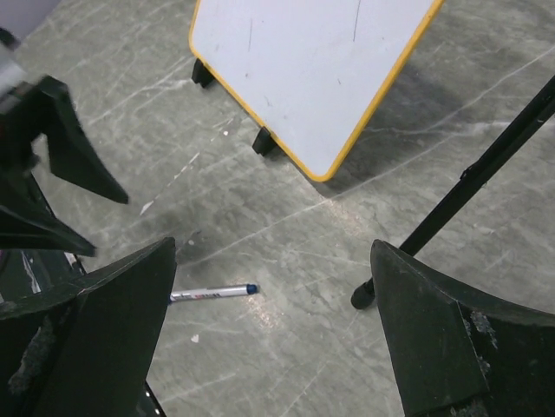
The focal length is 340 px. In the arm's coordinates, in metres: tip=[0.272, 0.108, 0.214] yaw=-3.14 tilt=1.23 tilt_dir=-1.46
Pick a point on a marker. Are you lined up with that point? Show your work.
Marker: pixel (247, 288)
Where the gripper would land if it went straight down: (344, 292)
Offset right in the picture: about -0.099 m
Offset up in the picture: about 0.005 m
Picture right, in the arm's axes = (cos(yaw), sin(yaw)) = (cos(-3.14), sin(-3.14)) = (-1.000, -0.002)
Picture up, in the arm's axes = (-sin(yaw), cos(yaw)) = (0.002, -1.000)
Move = offset right * picture right + offset up * picture up = -0.099 * (-1.000, -0.002) + 0.005 * (0.002, -1.000) = (0.099, -0.005) m
Goal = tip + move = (0.272, 0.108) + (0.099, -0.005) = (0.371, 0.103) m
Length of the move = sqrt(0.099^2 + (-0.005)^2) = 0.099 m
Lined up (within 0.02 m)? 0.099 >= 0.02, so no
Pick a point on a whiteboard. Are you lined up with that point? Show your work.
Whiteboard: pixel (310, 65)
Where the gripper would land if it went straight down: (344, 292)
Offset right in the picture: about -0.008 m
Offset up in the picture: about 0.204 m
Picture right, in the arm's axes = (cos(yaw), sin(yaw)) = (cos(-3.14), sin(-3.14)) = (-1.000, -0.002)
Picture up, in the arm's axes = (-sin(yaw), cos(yaw)) = (0.002, -1.000)
Move = offset right * picture right + offset up * picture up = -0.008 * (-1.000, -0.002) + 0.204 * (0.002, -1.000) = (0.008, -0.204) m
Goal = tip + move = (0.272, 0.108) + (0.008, -0.204) = (0.280, -0.096) m
Length of the move = sqrt(0.008^2 + (-0.204)^2) = 0.204 m
Lined up (within 0.02 m)? 0.204 >= 0.02, so no
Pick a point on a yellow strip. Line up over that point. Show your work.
Yellow strip: pixel (408, 48)
Where the gripper would land if it went straight down: (344, 292)
Offset right in the picture: about 0.076 m
Offset up in the picture: about 0.168 m
Picture right, in the arm's axes = (cos(yaw), sin(yaw)) = (cos(-3.14), sin(-3.14)) = (-1.000, -0.002)
Picture up, in the arm's axes = (-sin(yaw), cos(yaw)) = (0.002, -1.000)
Move = offset right * picture right + offset up * picture up = 0.076 * (-1.000, -0.002) + 0.168 * (0.002, -1.000) = (-0.076, -0.168) m
Goal = tip + move = (0.272, 0.108) + (-0.076, -0.168) = (0.196, -0.060) m
Length of the move = sqrt((-0.076)^2 + (-0.168)^2) = 0.184 m
Lined up to begin with (within 0.02 m)? 0.184 >= 0.02, so no
